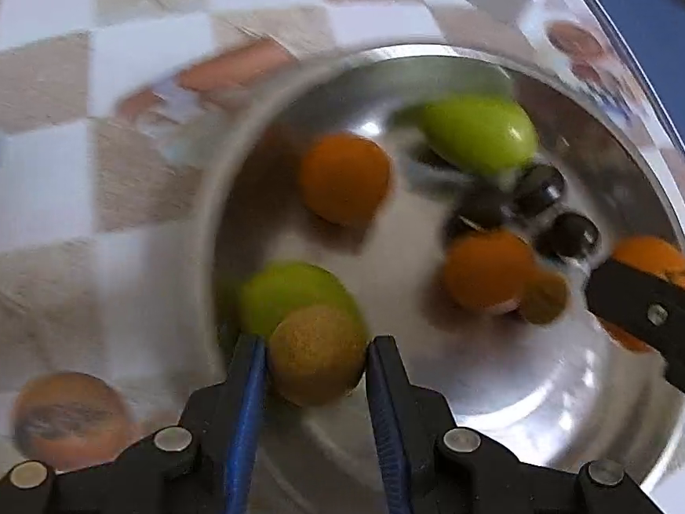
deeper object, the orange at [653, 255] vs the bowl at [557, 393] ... the bowl
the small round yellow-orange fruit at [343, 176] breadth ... 0.036m
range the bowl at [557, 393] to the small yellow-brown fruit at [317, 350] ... 0.141m
